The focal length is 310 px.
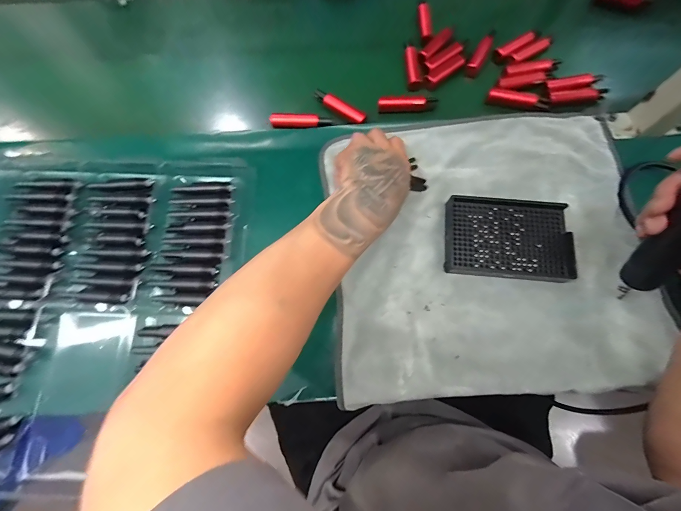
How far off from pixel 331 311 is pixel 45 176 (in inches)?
15.81

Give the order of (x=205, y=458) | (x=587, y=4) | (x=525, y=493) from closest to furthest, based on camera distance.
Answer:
(x=205, y=458)
(x=525, y=493)
(x=587, y=4)

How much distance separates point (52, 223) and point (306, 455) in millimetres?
445

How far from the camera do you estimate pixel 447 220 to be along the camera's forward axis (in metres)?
0.367

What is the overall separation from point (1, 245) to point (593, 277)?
2.267 ft

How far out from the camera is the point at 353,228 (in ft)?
0.793

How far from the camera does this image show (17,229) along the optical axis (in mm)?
373

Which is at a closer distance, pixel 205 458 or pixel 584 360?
pixel 205 458

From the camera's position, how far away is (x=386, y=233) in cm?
36.8

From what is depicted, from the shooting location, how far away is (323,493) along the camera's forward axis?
397 mm

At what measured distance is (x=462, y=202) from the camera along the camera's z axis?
37.0 centimetres

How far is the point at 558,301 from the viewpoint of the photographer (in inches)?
13.49

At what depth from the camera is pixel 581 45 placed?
0.571 m

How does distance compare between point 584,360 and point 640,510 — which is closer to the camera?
point 640,510

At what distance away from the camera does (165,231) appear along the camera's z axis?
1.215 feet

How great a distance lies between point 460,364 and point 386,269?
0.428 ft

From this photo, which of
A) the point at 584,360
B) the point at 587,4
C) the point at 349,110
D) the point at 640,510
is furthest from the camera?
the point at 587,4

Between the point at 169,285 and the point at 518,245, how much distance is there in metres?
0.404

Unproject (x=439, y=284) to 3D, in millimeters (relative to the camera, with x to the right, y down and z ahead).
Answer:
(116, 33, 356)

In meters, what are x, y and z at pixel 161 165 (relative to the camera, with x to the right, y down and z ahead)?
(-0.218, -0.110, 0.377)

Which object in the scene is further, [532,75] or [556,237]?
[532,75]

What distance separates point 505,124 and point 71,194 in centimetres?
56.0

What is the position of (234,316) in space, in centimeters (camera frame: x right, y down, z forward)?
(-6.3, 3.6, 18.2)
